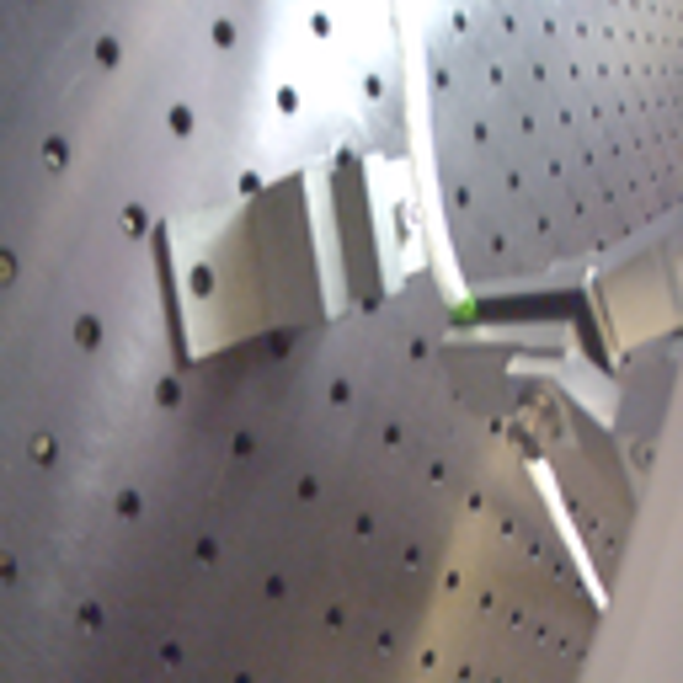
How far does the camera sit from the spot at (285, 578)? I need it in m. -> 0.163
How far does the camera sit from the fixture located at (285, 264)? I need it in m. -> 0.145
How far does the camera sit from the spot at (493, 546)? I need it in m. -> 0.221
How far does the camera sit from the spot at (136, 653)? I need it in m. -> 0.135
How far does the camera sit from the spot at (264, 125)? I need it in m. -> 0.157
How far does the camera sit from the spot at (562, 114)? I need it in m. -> 0.257
